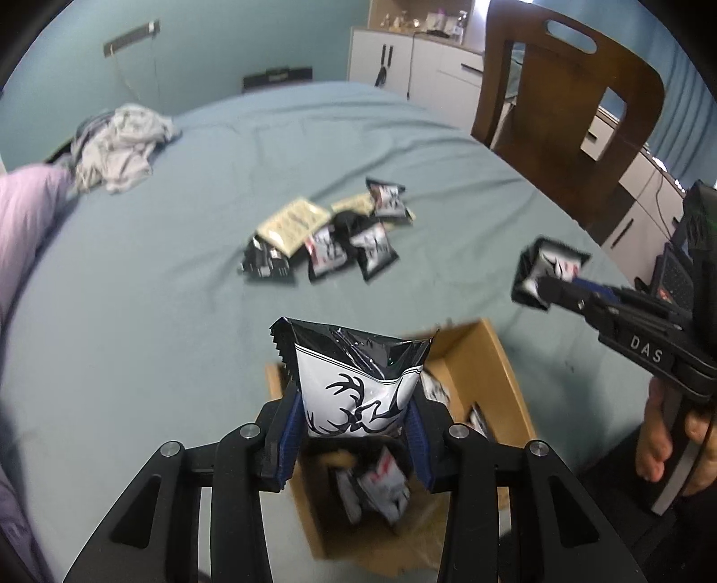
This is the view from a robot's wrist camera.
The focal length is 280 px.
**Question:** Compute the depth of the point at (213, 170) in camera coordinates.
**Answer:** Around 39.6cm.

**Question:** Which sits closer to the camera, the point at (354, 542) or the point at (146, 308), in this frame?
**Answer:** It's the point at (354, 542).

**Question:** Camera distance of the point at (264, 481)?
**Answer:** Estimated at 6.3cm.

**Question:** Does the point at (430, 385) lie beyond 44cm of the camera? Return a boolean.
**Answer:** false

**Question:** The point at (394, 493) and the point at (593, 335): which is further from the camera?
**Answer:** It's the point at (593, 335).

